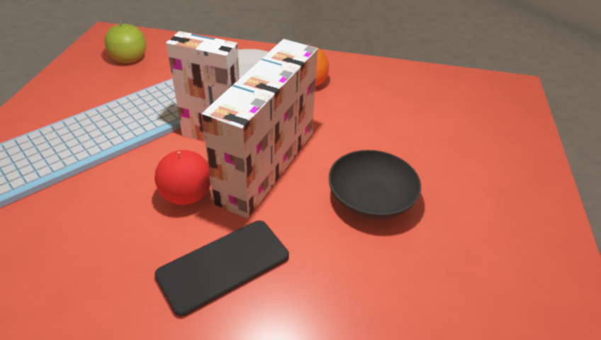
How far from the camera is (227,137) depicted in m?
0.576

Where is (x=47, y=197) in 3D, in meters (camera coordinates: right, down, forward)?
(-0.368, 0.040, 0.682)

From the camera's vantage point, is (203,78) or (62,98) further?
(62,98)

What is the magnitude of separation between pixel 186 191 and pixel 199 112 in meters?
0.161

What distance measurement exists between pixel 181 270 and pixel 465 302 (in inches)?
13.96

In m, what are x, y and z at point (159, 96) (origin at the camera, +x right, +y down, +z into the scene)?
(-0.254, -0.132, 0.847)

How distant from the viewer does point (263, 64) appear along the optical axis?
0.660m

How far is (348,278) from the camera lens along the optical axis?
0.598 meters

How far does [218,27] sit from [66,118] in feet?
6.120

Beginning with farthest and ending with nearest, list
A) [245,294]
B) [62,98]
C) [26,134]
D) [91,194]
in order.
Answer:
[62,98], [26,134], [91,194], [245,294]

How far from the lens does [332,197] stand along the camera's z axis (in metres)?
0.700

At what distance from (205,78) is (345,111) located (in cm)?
27.9

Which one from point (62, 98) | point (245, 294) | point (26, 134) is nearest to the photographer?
point (245, 294)

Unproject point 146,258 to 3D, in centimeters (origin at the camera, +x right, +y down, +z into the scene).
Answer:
(-20.0, 11.5, 61.0)

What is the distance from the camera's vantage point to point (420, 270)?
2.004 feet

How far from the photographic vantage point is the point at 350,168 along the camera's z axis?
2.378ft

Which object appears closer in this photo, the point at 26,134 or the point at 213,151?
the point at 213,151

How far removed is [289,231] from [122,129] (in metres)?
0.339

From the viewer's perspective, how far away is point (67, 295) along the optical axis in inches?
22.30

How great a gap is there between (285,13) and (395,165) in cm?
216.0

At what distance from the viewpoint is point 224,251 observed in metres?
0.612

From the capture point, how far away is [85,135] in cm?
76.0
